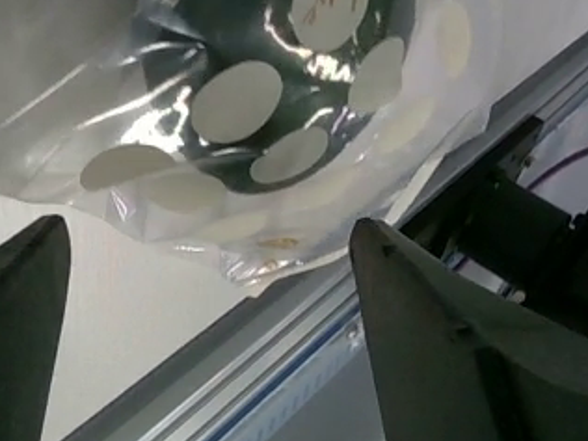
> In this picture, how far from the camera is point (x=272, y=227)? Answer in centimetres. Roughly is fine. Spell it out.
Nineteen centimetres.
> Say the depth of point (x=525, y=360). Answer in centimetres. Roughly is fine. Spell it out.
Eight centimetres.
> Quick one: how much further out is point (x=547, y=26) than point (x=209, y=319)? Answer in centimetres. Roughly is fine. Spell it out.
Sixteen centimetres.
